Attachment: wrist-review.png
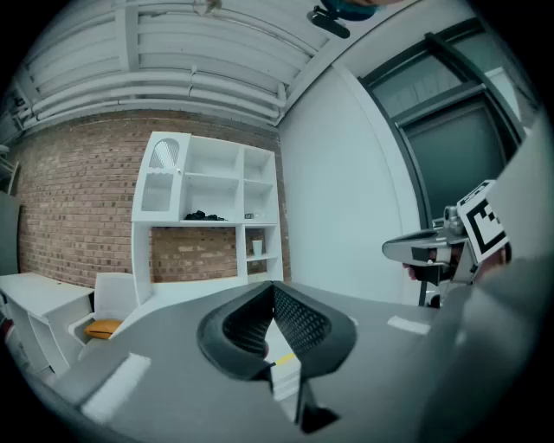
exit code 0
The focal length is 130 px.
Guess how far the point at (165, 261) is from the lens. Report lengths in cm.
It's roughly 81.8 cm from the lens.
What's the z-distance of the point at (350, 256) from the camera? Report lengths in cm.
The depth is 83.9 cm.
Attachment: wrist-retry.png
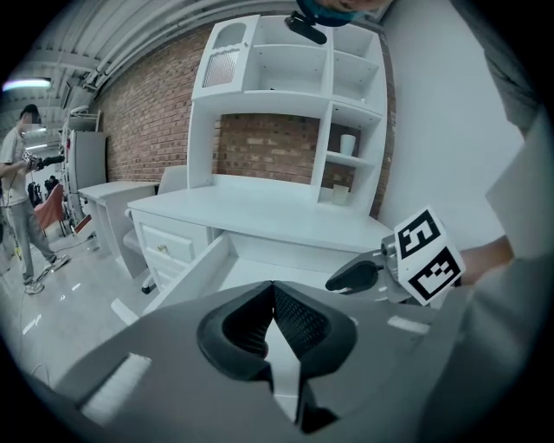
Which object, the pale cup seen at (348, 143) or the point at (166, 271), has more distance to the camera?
The pale cup seen at (348, 143), I'd say.
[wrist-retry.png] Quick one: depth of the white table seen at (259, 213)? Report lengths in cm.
I'd say 39.8 cm.
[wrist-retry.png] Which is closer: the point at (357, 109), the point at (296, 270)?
The point at (296, 270) is nearer.
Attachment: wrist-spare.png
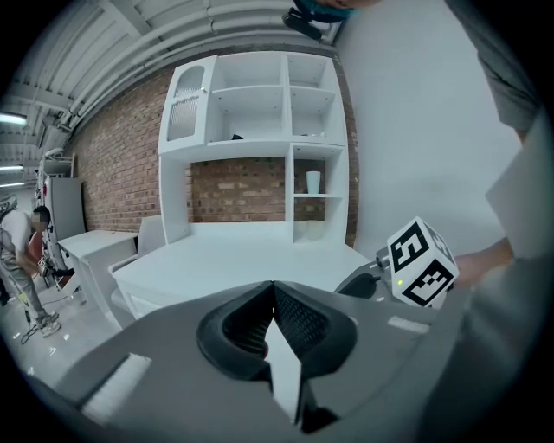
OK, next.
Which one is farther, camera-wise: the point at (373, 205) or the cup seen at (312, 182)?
It's the point at (373, 205).
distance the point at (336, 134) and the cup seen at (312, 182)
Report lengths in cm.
I get 30.0 cm.
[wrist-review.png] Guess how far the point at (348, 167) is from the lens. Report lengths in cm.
Depth: 84.9 cm.
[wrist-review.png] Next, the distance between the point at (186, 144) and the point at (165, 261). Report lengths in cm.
That's roughly 88.9 cm.
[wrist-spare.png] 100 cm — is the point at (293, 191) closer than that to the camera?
Yes.
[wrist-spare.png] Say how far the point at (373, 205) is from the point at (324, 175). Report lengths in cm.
~41.4 cm
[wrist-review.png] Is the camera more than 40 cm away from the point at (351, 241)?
Yes.
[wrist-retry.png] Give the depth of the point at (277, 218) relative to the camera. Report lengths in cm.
That's 37.7 cm.
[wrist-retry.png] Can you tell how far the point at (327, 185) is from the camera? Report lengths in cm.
Estimated at 85.9 cm.
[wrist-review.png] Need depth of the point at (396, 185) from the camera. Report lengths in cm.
57.5 cm, roughly.
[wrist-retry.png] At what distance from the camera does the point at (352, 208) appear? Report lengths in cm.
64.4 cm or so.
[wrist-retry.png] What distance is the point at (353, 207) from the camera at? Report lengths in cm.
68.5 cm, roughly.
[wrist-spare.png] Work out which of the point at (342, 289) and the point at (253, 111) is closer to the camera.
the point at (342, 289)
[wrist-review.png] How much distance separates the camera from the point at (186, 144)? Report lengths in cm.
The camera is 72.9 cm from the point at (186, 144).
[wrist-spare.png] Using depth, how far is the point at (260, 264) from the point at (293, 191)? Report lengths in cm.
That's roughly 34.7 cm.
